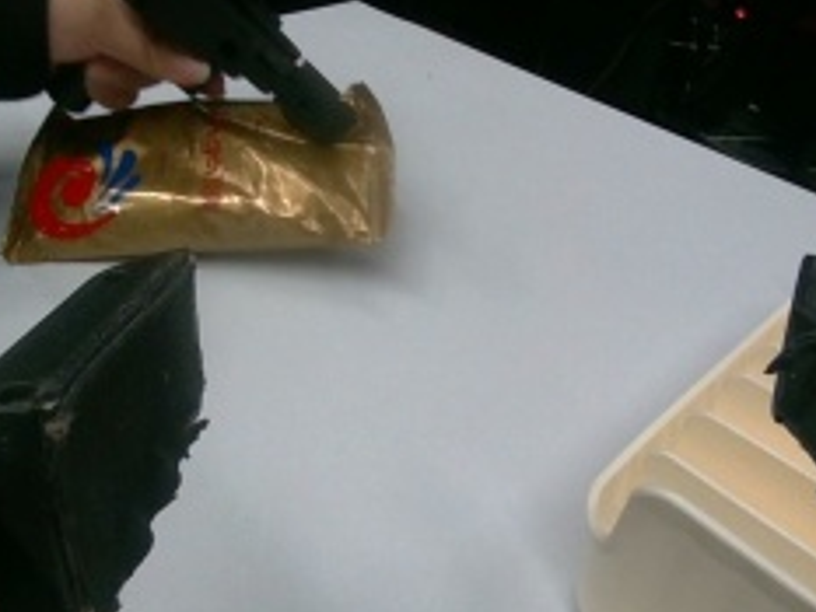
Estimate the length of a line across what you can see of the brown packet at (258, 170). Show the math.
Actual size ≈ 19.3 cm
Opposite edges: (18, 185), (392, 163)
Size in the image = √((392 − 18)² + (185 − 163)²) = 375 px
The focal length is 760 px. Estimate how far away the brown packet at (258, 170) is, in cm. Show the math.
Distance = focal length × actual size ÷ size in the image = 760 × 19.3 ÷ 375 = 39.1 cm
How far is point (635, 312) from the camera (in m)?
0.391
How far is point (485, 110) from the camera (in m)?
0.582
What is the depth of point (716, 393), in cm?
27.7
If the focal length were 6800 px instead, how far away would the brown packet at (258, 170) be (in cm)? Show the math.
Distance = focal length × actual size ÷ size in the image = 6800 × 19.3 ÷ 375 = 350.0 cm
